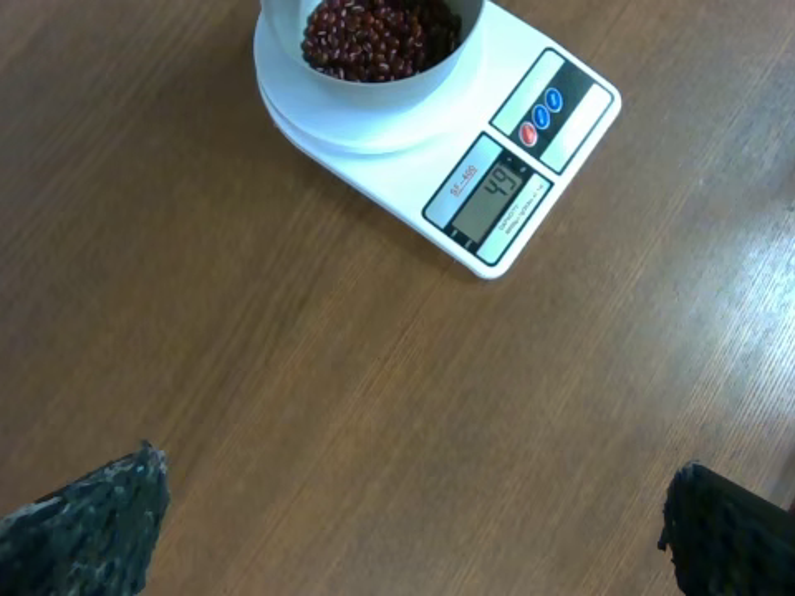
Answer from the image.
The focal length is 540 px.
1. Say whether the arm needs to shift left or right to align with the display at (x=487, y=201). Reply in plain English.
Easy: right.
2. For the next grasp on the scale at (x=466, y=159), shift left or shift right? Reply in plain English.
That's right.
3. The bowl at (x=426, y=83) relative to the end effector axis, up/down, as seen from the wrist camera? (Unit: metres) Reply in plain English.
You need 0.049 m up.
4. Would a 0.2 m advance of the TCP along its approach vector fall short of the scale? Yes or no?
yes
5. How far forward, along the gripper's axis, is the display at (x=487, y=201) from the tips of the jaws? (Unit: metres) Reply in plain English.
The display at (x=487, y=201) is 0.251 m ahead.
6. wrist camera vertical offset from the gripper axis to the scale
(Unit: metres) Reply in plain English.
0.003 m up relative to the gripper axis.
